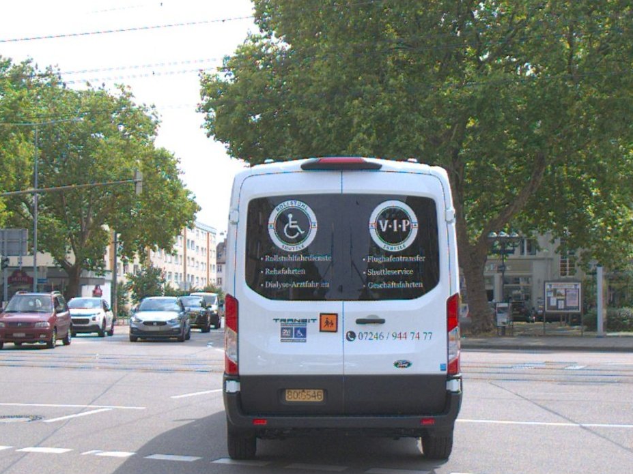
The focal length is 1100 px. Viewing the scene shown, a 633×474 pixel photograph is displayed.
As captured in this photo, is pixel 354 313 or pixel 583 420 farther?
pixel 583 420

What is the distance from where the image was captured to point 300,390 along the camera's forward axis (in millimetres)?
8559

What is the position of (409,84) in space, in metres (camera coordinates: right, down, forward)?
(3.35, -5.21, 39.95)

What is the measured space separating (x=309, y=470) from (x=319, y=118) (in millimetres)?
30860

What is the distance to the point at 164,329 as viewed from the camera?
116ft

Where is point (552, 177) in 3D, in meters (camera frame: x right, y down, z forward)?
(11.19, -2.69, 52.68)

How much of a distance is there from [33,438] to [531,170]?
144 ft

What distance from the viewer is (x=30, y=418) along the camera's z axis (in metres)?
13.4

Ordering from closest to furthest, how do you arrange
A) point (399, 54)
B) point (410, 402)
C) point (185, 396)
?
point (410, 402) < point (185, 396) < point (399, 54)

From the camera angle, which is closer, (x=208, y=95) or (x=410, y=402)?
(x=410, y=402)

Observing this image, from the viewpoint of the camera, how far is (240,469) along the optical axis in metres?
9.20

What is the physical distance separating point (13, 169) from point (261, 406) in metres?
67.2

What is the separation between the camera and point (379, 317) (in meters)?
8.62

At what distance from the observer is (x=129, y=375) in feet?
64.4

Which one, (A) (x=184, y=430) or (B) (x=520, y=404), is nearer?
(A) (x=184, y=430)

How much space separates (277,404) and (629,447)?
372 centimetres

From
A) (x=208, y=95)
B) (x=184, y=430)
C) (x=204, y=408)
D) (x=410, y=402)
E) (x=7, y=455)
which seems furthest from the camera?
(x=208, y=95)

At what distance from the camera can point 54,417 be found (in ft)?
43.5

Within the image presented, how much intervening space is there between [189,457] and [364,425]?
7.27ft

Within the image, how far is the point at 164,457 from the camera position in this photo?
32.5 feet

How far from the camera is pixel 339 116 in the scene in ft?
130

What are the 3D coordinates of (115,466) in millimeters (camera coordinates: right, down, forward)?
(-1752, 1899, 9495)

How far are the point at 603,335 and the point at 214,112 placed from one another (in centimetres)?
1698
